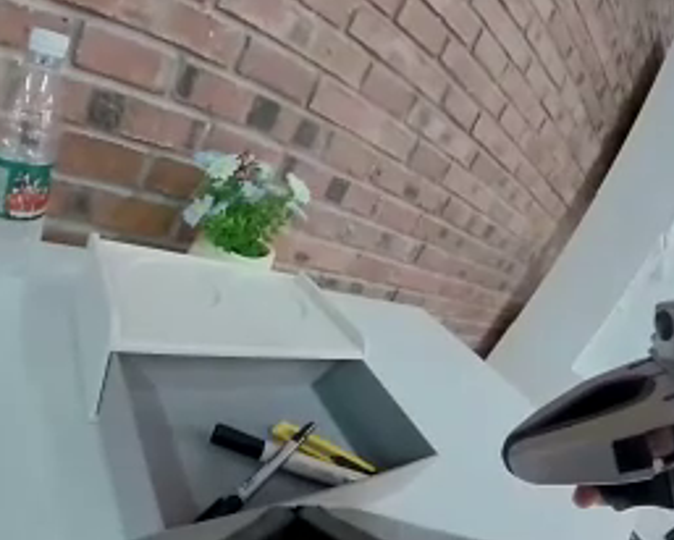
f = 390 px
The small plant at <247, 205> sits 43.4 cm from the camera.
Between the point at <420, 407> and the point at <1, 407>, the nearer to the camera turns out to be the point at <1, 407>.
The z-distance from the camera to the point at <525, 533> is 35.2 cm.
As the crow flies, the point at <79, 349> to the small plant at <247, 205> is 23.6 cm.
